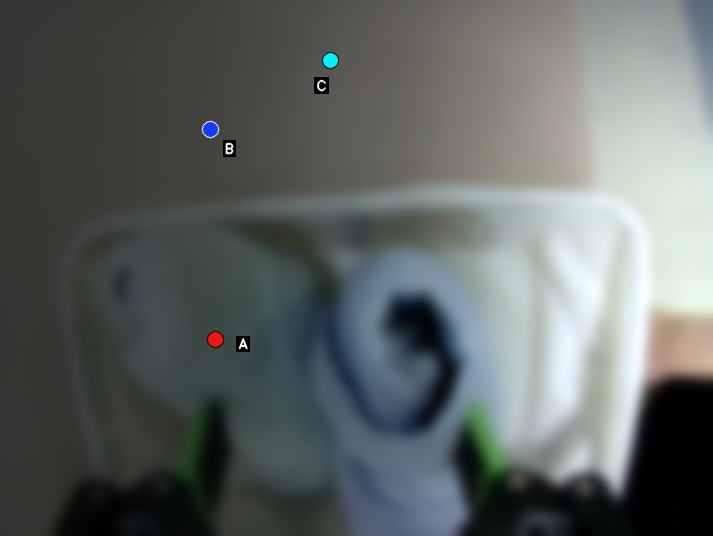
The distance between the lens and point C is 30 centimetres.
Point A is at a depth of 14 centimetres.
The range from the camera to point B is 30 centimetres.
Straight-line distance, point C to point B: 10 centimetres.
